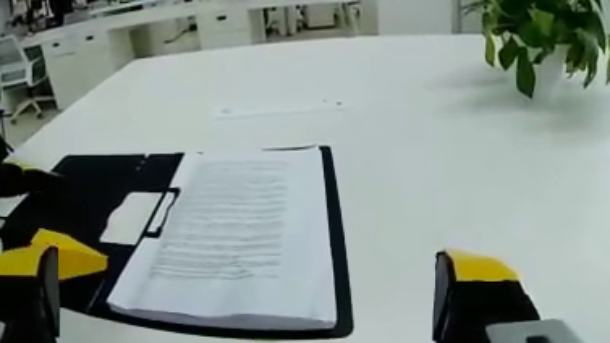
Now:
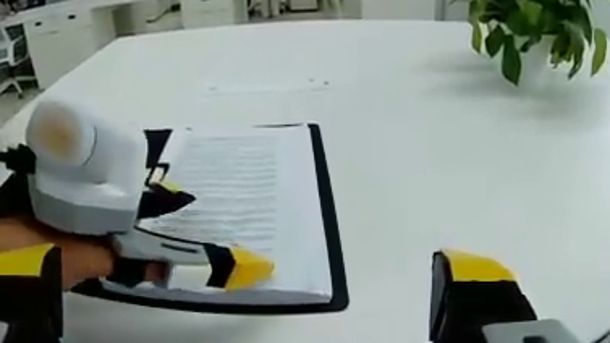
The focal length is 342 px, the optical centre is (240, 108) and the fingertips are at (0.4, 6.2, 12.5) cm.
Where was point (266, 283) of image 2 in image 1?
[270, 309]
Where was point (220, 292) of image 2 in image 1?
[225, 316]
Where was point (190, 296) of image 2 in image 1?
[194, 320]
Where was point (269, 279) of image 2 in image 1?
[273, 304]
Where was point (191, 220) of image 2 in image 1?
[199, 246]
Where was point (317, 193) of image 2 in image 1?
[326, 217]
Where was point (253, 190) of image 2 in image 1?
[261, 215]
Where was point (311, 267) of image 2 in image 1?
[316, 293]
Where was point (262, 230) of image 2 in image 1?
[269, 256]
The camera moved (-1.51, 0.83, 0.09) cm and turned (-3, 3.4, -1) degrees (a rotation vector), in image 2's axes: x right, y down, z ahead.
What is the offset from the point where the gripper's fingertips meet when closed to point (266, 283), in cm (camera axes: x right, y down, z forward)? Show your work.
Same point in image 1: (270, 309)
Lens distortion: large, but it has little effect on this depth
With the camera's turn undone = (270, 309) rotated by (3, -3.4, 1) degrees = (246, 285)
Parallax in x = 246 - 266 = -20 px
Pixels from centre = 246 - 240 = 6 px
Depth = (focal length * move right - pixels from centre * move ahead) / parallax = (342 * (-1.51) - 6 * 0.09) / (-20) = (-516.42 - 0.54) / (-20) = -516.96 / (-20) = 25.8 cm
Right of the camera: about 2.2 cm
Down from the camera: about 14.5 cm
Offset = (right, down, depth) - fingertips = (2.2, 14.5, 25.8) - (0.4, 6.2, 12.5) = (1.8, 8.3, 13.3) cm
If I closed now, would that point be between the fingertips? no
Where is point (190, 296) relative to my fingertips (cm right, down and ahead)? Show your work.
Same point in image 1: (194, 320)
Lens distortion: large, but it has little effect on this depth
With the camera's turn undone = (194, 320) rotated by (3, -3.4, 1) degrees = (171, 297)
Parallax in x = 171 - 190 = -19 px
Pixels from centre = 171 - 240 = -69 px
Depth = (focal length * move right - pixels from centre * move ahead) / parallax = (342 * (-1.51) - (-69) * 0.09) / (-19) = (-516.42 - (-6.21)) / (-19) = -510.21 / (-19) = 26.9 cm
Right of the camera: about -4.4 cm
Down from the camera: about 16.7 cm
Offset = (right, down, depth) - fingertips = (-4.4, 16.7, 26.9) - (0.4, 6.2, 12.5) = (-4.8, 10.5, 14.4) cm
If I closed now, would that point be between the fingertips? no
